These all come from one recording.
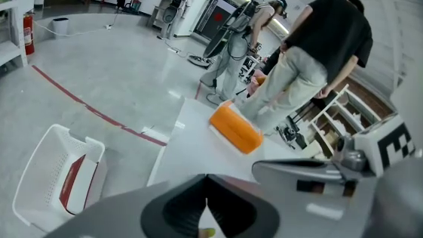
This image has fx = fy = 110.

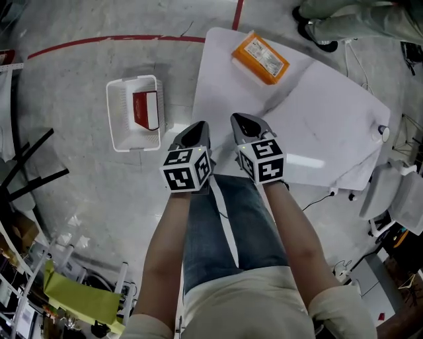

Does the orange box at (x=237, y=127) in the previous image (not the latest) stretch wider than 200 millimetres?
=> No
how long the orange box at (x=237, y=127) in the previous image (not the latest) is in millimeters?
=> 153
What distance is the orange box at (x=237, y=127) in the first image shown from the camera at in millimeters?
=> 300
